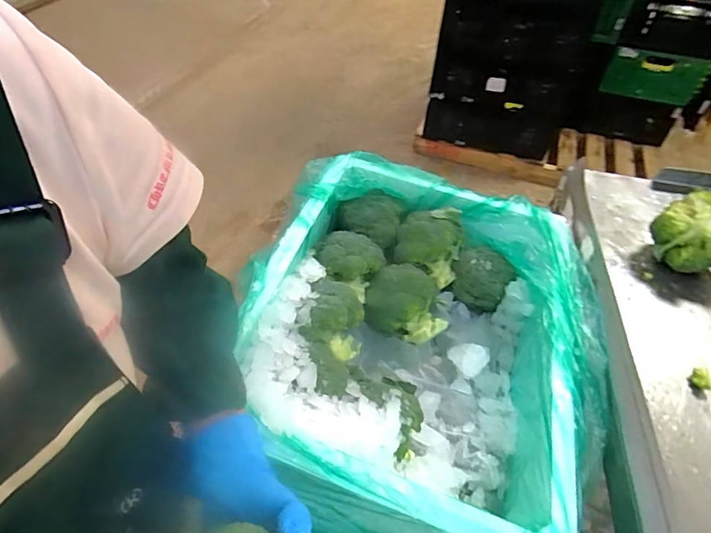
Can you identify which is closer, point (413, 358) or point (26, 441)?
point (26, 441)

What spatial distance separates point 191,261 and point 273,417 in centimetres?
19.8

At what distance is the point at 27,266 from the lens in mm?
196

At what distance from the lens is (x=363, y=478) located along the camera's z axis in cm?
45.5

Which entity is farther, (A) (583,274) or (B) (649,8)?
(B) (649,8)

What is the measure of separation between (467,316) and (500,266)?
104 millimetres

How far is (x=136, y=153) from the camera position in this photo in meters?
0.250

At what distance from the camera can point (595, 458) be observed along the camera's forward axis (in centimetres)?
53.4

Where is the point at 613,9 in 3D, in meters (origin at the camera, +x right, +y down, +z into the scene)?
(0.769, -0.766, 1.419)

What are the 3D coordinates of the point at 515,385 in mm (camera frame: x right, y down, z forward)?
(232, 173, 684)

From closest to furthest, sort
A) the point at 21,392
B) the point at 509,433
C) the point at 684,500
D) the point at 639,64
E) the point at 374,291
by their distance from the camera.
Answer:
the point at 21,392 < the point at 684,500 < the point at 509,433 < the point at 374,291 < the point at 639,64

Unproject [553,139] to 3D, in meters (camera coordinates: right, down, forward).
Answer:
(0.779, -0.501, 1.868)

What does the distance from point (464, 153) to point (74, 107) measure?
1978mm

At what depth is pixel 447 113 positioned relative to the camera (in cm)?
194.9

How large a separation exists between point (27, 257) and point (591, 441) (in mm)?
577

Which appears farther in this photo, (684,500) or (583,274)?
(583,274)

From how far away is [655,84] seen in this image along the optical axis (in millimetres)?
1612

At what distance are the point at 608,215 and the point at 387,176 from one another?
0.361m

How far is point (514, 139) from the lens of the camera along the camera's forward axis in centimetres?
191.6

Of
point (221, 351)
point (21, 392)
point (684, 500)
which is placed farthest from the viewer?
point (684, 500)

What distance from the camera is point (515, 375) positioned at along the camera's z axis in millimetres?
689

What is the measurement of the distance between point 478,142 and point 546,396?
161.5 cm

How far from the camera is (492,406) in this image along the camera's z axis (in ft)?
2.147
